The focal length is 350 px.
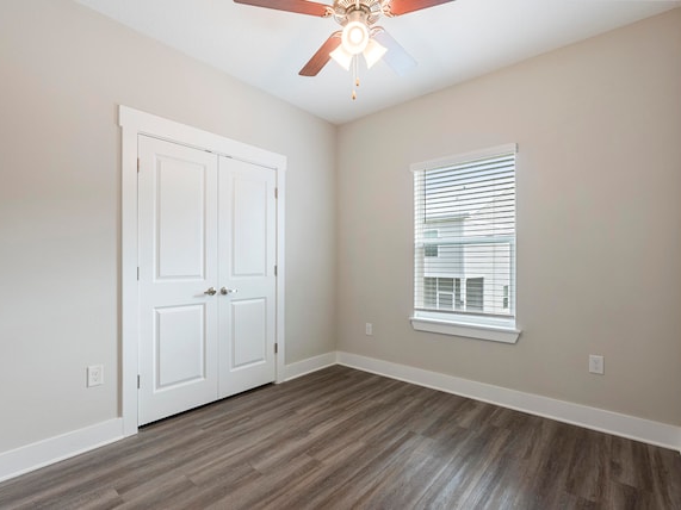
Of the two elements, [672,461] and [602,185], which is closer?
[672,461]

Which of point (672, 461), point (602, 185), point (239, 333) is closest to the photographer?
point (672, 461)

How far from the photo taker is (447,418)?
2668 mm

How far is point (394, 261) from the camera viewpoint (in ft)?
11.9

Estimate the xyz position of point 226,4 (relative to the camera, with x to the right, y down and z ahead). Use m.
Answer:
(-0.71, -1.56, 2.16)

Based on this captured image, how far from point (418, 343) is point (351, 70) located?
99.4 inches

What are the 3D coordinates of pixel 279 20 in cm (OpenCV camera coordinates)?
(-40, -154, 231)

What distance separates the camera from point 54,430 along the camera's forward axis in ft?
6.62

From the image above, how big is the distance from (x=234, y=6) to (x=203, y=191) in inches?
50.5

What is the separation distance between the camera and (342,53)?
197 cm

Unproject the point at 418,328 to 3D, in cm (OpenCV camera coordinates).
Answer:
(74, 71, 342)

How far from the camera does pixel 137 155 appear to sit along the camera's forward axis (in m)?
2.39

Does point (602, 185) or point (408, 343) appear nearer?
point (602, 185)

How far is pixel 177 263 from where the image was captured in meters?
2.62

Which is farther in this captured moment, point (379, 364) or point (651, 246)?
point (379, 364)

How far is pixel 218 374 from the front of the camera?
290cm

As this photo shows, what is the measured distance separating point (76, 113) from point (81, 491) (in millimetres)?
2142

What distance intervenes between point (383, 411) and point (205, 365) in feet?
4.81

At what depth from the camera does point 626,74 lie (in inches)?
95.8

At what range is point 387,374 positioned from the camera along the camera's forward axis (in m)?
3.64

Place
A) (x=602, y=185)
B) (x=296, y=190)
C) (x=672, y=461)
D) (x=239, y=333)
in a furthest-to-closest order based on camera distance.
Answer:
1. (x=296, y=190)
2. (x=239, y=333)
3. (x=602, y=185)
4. (x=672, y=461)

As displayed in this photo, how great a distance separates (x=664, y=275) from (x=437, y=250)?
1.57 meters

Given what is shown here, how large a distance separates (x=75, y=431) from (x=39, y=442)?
0.17 meters
